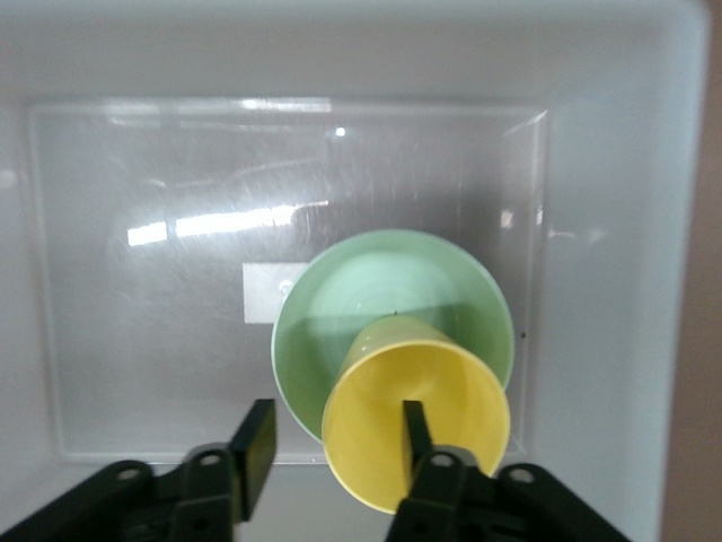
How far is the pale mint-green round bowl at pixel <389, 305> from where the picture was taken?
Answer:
26.1 cm
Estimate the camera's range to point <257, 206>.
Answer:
25.4 cm
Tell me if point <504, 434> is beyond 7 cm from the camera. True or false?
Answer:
true
